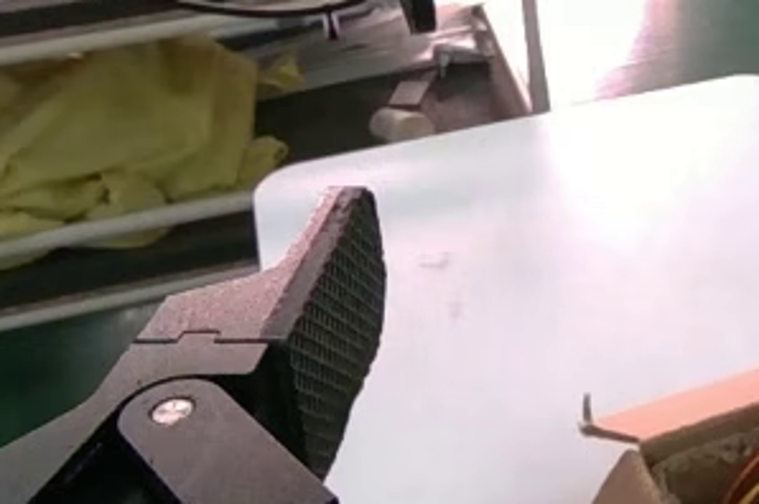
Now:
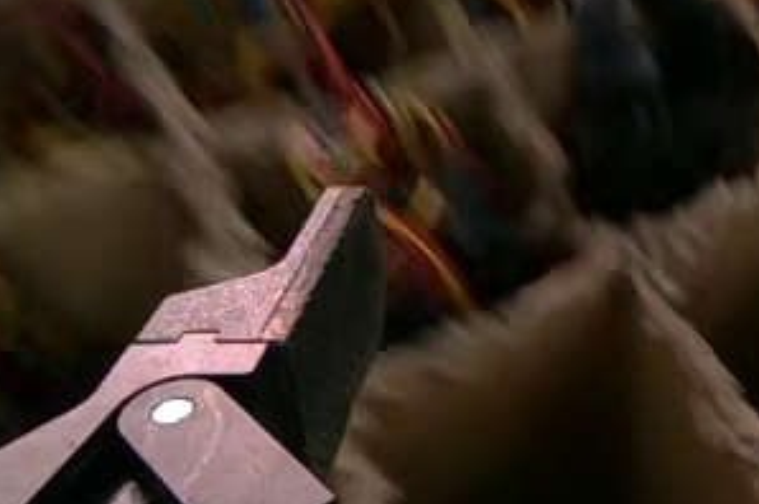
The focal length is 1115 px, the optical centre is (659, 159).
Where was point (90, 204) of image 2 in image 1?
out of view
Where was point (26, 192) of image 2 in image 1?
out of view
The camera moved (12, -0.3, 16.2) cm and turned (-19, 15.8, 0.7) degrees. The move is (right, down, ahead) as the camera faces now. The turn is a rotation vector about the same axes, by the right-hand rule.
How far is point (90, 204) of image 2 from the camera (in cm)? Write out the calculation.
In image 1: out of view, so can't triangulate
Depth by eye ≈ 30.1 cm
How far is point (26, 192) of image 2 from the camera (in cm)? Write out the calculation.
In image 1: out of view, so can't triangulate
Depth by eye ≈ 29.5 cm
